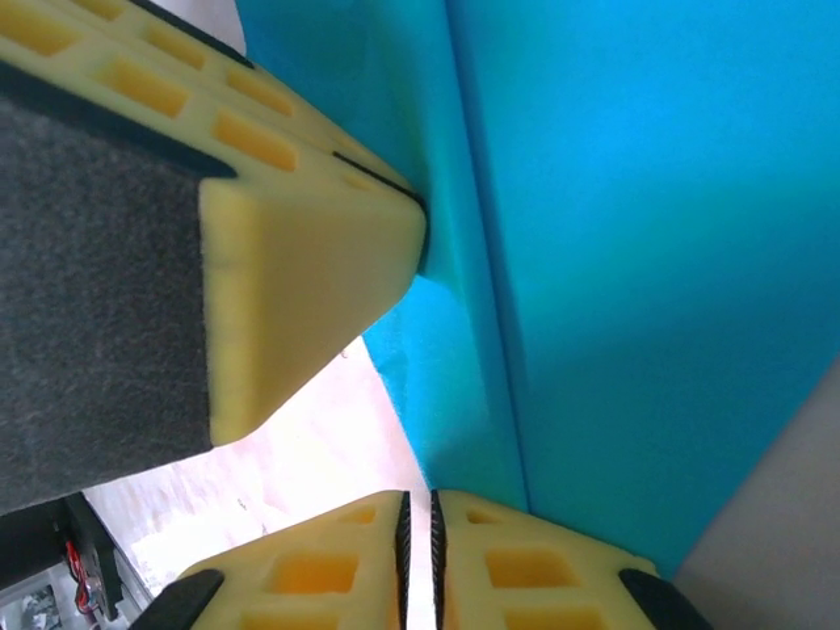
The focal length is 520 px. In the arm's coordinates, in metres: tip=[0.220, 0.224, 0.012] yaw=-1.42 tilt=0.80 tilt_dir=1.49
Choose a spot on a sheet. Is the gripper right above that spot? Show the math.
Sheet: pixel (630, 263)
Where the gripper would land: (440, 505)
Offset right in the image ~ 0.031 m
Offset up in the image ~ 0.049 m
Image right, in the arm's axes = (cos(yaw), sin(yaw)) = (cos(-1.42), sin(-1.42)) = (0.150, -0.989)
Image up, in the arm's axes = (-sin(yaw), cos(yaw)) = (0.989, 0.150)
Move = offset right * image right + offset up * image up = 0.031 * (0.150, -0.989) + 0.049 * (0.989, 0.150) = (0.053, -0.023) m
New position = tip + move = (0.220, 0.224) + (0.053, -0.023) = (0.273, 0.201) m
Length of the move = sqrt(0.053**2 + (-0.023)**2) = 0.058 m
Lined up (within 0.02 m)? 0.058 >= 0.02, so no
